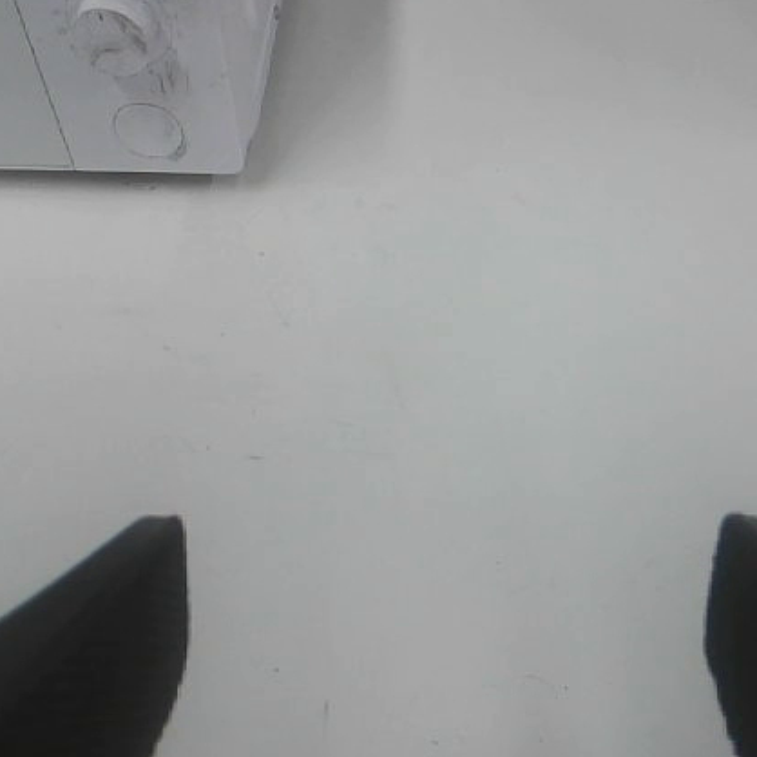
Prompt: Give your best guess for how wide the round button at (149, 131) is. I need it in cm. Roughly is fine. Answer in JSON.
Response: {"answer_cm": 4}

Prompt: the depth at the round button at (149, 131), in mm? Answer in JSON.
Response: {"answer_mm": 488}

